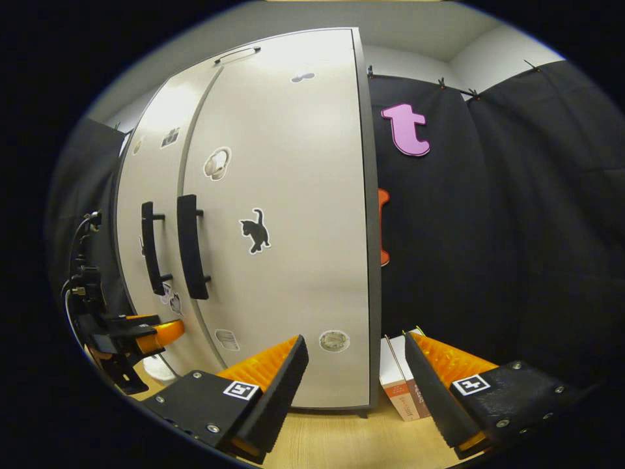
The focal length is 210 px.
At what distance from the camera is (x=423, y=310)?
690 millimetres

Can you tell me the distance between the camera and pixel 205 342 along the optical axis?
25.8 centimetres

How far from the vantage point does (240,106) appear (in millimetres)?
235

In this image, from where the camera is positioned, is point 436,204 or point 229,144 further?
point 436,204

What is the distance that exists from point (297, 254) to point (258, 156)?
14.6 cm

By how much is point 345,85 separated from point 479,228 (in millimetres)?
769

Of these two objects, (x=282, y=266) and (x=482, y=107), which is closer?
(x=282, y=266)

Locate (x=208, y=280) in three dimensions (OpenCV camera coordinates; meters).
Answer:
(-0.141, 0.066, 0.246)

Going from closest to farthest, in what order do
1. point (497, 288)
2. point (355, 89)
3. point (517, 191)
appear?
point (355, 89)
point (517, 191)
point (497, 288)

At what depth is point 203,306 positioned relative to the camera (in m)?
0.255

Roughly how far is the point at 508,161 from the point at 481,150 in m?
0.144

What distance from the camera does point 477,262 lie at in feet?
2.070

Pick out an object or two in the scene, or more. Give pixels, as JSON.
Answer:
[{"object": "wooden floor", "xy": [336, 436]}]

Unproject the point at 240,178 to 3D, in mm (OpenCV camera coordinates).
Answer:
(-92, -77, 240)

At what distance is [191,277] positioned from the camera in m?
0.216

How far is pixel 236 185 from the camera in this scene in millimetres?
241

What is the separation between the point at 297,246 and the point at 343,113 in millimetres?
202

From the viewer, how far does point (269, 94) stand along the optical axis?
23.1 cm
